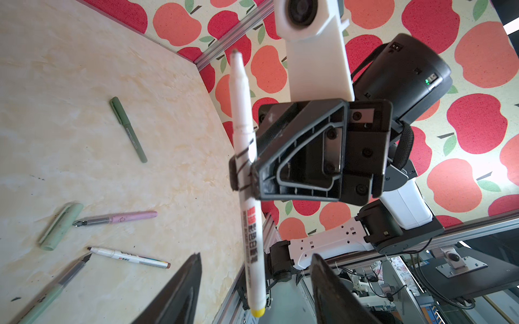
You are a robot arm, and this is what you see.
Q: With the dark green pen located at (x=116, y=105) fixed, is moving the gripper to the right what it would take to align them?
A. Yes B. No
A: B
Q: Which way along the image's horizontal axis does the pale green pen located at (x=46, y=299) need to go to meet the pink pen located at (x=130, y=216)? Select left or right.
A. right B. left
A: A
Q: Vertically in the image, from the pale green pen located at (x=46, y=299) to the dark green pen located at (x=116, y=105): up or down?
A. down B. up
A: B
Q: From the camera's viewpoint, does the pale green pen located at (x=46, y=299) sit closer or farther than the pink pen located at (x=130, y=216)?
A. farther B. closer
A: B
